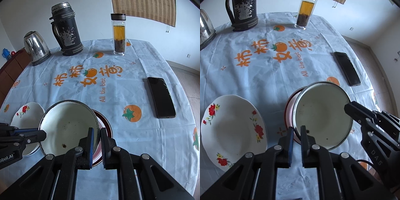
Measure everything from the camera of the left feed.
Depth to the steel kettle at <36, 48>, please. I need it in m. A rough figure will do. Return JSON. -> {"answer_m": 0.45}
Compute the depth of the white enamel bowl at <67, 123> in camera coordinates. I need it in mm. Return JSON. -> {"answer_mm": 169}
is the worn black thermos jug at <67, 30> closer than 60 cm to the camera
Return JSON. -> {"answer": true}
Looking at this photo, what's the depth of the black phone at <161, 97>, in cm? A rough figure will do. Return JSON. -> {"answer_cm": 26}
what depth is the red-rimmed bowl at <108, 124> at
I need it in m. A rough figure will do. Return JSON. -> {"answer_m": 0.18}
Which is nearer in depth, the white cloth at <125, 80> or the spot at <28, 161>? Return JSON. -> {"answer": "spot at <28, 161>"}
